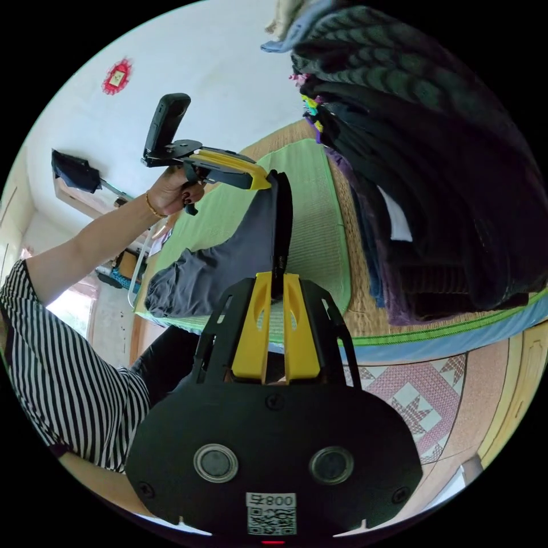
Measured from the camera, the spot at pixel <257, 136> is 95 cm away.
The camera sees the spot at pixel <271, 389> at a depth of 5 cm.
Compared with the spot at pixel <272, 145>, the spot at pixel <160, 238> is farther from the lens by 58 cm.
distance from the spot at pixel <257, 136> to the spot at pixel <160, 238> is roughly 138 cm
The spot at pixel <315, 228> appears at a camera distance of 47 cm.
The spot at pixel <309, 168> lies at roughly 58 cm from the camera.
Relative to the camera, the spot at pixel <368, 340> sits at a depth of 31 cm.
